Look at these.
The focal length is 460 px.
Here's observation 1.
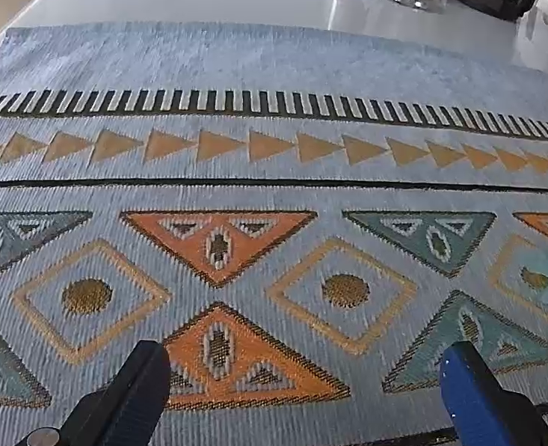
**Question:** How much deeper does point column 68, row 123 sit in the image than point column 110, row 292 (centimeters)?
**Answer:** 7.1 cm

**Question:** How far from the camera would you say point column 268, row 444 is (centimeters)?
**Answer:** 13.0 cm

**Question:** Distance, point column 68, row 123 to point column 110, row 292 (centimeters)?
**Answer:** 12.0 cm

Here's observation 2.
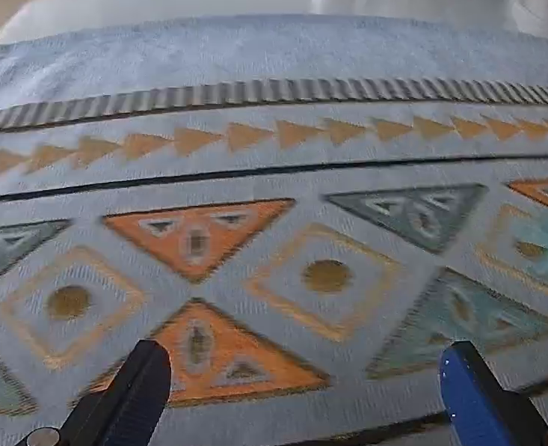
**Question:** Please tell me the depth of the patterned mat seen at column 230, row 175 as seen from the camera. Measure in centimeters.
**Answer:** 21.3 cm

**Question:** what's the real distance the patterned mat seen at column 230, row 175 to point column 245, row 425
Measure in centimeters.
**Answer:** 11.7 cm

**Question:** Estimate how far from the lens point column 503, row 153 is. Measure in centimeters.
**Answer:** 23.8 cm

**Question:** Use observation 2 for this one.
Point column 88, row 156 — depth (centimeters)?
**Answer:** 22.0 cm

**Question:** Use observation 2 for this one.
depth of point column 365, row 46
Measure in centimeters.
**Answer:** 32.3 cm

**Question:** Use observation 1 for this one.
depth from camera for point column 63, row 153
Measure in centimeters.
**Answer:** 21.4 cm

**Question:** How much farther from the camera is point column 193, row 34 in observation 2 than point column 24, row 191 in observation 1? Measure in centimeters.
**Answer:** 13.4 cm

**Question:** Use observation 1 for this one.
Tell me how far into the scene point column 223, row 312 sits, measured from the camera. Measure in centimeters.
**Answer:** 16.3 cm

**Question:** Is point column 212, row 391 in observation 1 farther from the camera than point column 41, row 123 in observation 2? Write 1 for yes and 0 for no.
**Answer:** 0

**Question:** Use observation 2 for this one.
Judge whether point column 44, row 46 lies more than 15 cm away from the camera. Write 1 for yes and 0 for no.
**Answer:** 1

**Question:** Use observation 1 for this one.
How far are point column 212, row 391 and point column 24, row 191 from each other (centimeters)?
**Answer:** 12.9 cm

